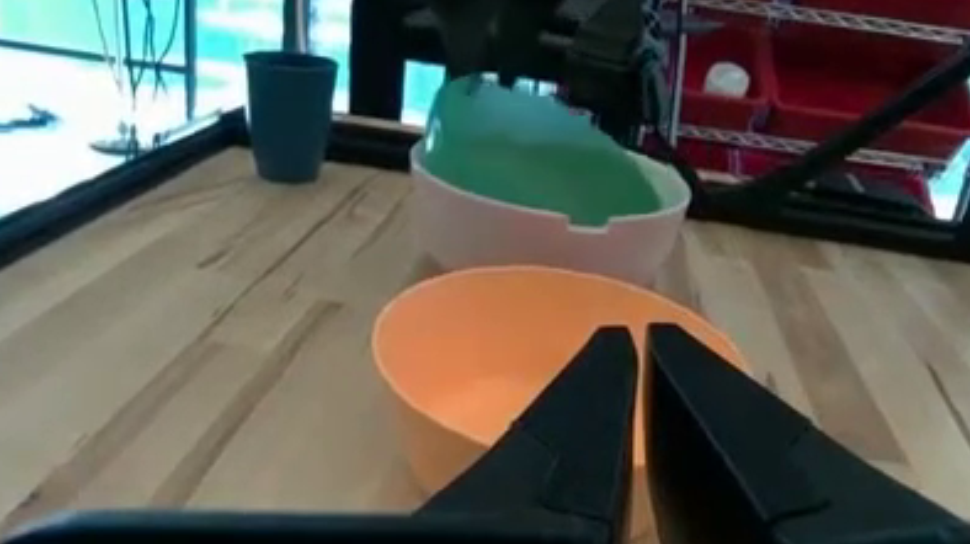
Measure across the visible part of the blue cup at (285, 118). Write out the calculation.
True span ~ 6.8 cm
Edges: (249, 118), (331, 118)
Span in the image = 331 - 249 = 82 px
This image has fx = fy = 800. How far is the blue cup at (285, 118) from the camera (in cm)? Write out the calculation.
Depth = focal length * true span / span in the image = 800 * 6.8 / 82 = 66.3 cm
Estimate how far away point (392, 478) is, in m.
0.360
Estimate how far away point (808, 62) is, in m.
1.118
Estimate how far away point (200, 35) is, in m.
3.407
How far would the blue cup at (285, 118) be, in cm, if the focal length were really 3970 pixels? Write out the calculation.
Depth = focal length * true span / span in the image = 3970 * 6.8 / 82 = 329.2 cm
